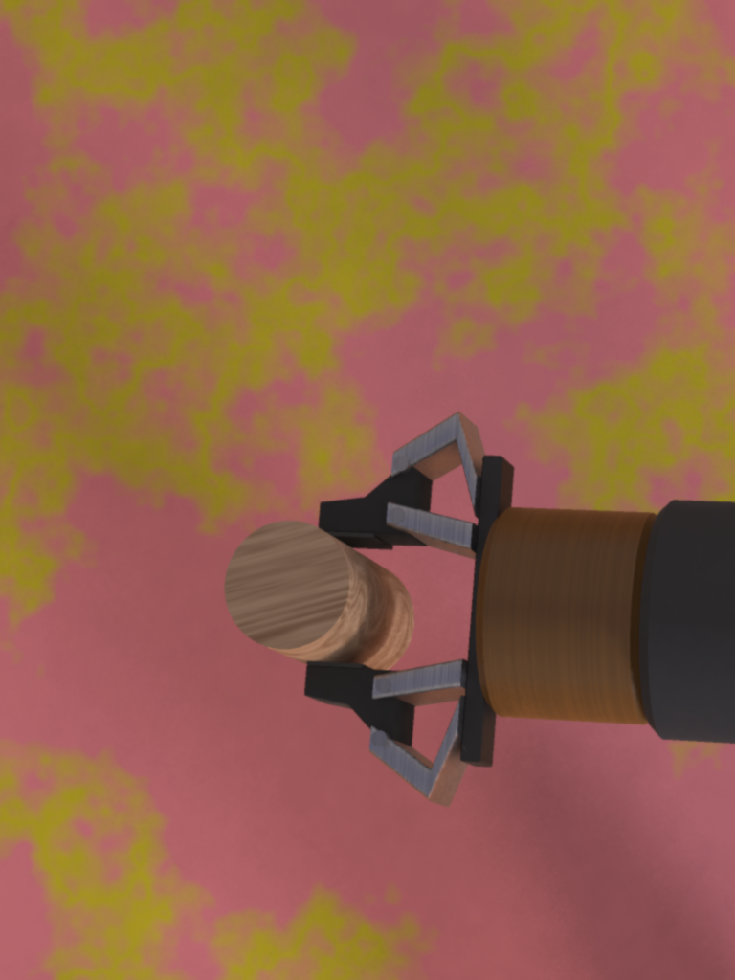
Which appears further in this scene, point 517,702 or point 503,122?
point 503,122

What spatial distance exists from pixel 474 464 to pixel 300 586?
0.206ft

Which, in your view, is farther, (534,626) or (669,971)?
(669,971)

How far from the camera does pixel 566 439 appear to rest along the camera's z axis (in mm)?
1134

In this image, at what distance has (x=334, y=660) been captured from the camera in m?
0.867

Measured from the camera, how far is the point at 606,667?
0.826m

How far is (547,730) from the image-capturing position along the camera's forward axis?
1.130m

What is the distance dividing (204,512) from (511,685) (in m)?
0.319

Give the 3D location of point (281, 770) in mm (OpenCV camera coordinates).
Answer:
(-32, 106, 1131)

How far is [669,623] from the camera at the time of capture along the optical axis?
815mm

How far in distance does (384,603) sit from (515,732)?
0.883ft

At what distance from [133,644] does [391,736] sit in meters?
0.299

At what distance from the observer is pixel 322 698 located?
0.859 m

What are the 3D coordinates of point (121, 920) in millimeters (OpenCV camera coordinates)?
(-93, 162, 1131)

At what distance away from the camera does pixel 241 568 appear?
0.844 metres

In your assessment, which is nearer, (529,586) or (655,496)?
(529,586)

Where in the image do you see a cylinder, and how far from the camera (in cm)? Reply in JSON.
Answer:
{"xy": [317, 598], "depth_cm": 83.7}

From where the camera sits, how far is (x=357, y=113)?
114.1cm
